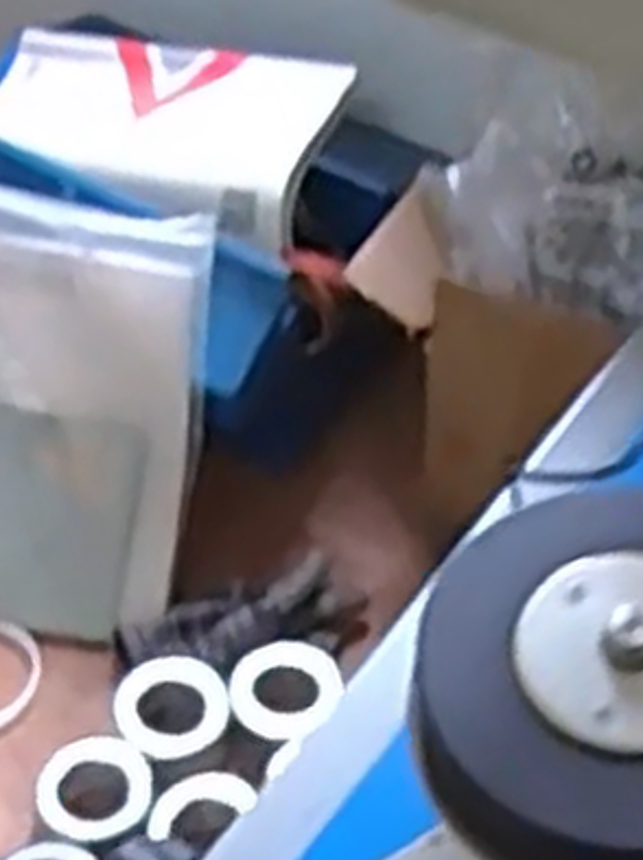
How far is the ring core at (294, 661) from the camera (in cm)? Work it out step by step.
Edges: (227, 691), (344, 691)
True size ≈ 7.1 cm
Size in the image = 344 - 227 = 117 px
Focal length ≈ 1680 px
Depth = focal length * true size / size in the image = 1680 * 7.1 / 117 = 101.9 cm
